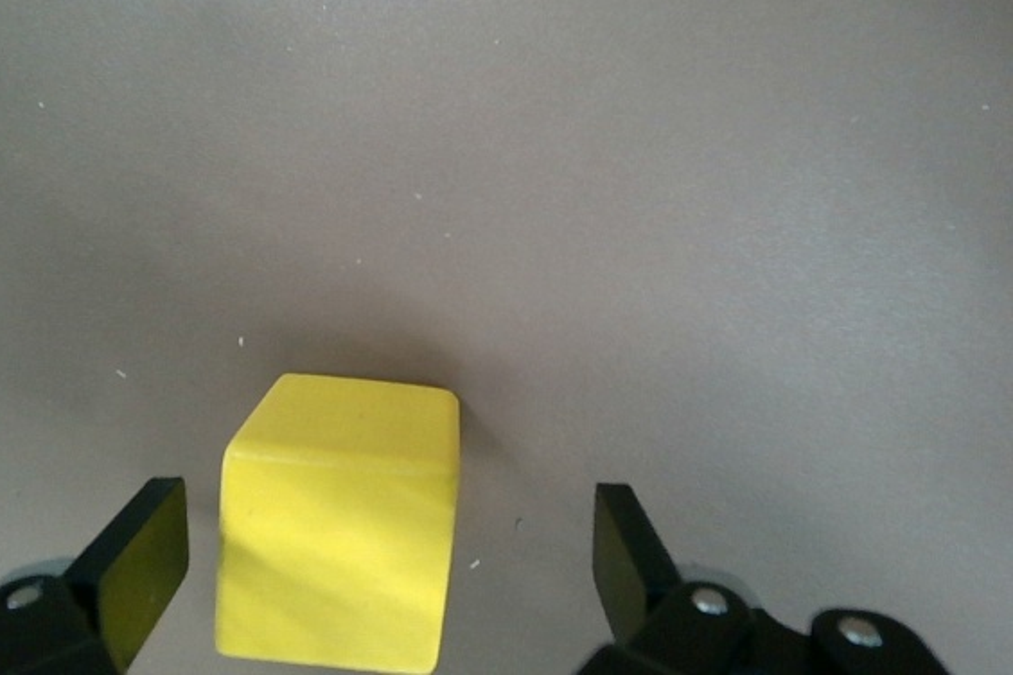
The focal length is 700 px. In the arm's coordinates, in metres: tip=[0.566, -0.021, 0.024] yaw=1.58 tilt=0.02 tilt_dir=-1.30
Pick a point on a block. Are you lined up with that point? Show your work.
Block: at (338, 523)
Going straight down, the gripper lands at: (397, 499)
Error right in the picture ≈ -0.010 m
Error up in the picture ≈ 0.009 m, after correcting for the viewing angle (in raw pixels, the point is below the landing spot)
Picture right, in the arm's axes = (cos(yaw), sin(yaw)) = (cos(1.58), sin(1.58)) = (-0.009, 1.000)
Picture up, in the arm's axes = (-sin(yaw), cos(yaw)) = (-1.000, -0.009)
Move = error right * picture right + error up * picture up = -0.010 * (-0.009, 1.000) + 0.009 * (-1.000, -0.009) = (-0.009, -0.010) m
New position = tip + move = (0.566, -0.021) + (-0.009, -0.010) = (0.557, -0.031) m
Length of the move = sqrt((-0.009)^2 + (-0.010)^2) = 0.013 m
Lined up (within 0.02 m)? 0.013 < 0.02, so yes
